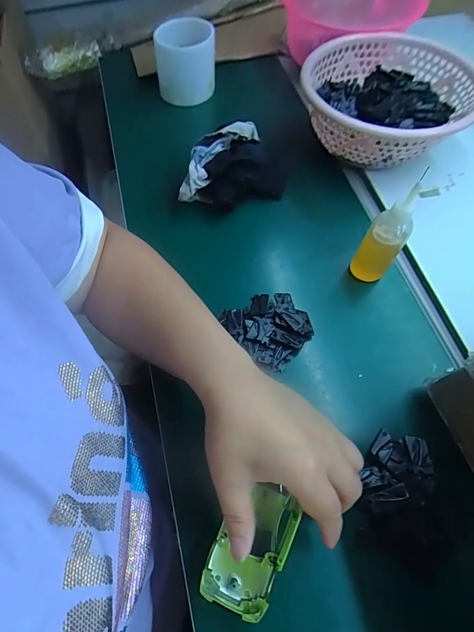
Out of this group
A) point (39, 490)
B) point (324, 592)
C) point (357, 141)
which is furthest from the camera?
point (357, 141)

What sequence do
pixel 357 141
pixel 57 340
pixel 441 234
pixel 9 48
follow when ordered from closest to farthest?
1. pixel 57 340
2. pixel 357 141
3. pixel 441 234
4. pixel 9 48

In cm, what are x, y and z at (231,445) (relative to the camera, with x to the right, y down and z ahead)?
(-0.4, 9.2, 22.2)

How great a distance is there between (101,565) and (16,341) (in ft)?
0.463

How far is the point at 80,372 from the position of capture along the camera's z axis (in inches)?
8.02

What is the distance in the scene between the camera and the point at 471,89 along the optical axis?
471 mm

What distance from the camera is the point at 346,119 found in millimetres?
420

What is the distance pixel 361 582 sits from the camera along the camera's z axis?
0.250 metres

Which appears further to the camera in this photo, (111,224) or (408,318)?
(408,318)

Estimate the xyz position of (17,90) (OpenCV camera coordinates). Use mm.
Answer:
(-375, -367, 595)

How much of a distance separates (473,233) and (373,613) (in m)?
0.524

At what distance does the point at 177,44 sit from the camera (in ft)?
1.731

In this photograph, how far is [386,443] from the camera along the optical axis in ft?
1.008

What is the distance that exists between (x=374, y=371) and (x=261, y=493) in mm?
192

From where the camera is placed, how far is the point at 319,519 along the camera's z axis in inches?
8.72

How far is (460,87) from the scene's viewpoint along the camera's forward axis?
1.589ft

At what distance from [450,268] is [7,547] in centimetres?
66.0

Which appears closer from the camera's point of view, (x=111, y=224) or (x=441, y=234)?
(x=111, y=224)

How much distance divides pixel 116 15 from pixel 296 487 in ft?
3.297

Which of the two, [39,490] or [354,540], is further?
[354,540]

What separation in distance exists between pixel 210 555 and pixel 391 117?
53.0 cm

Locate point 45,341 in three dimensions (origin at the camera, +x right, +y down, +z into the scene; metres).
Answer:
(-0.115, 0.017, 0.188)

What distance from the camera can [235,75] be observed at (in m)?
0.689
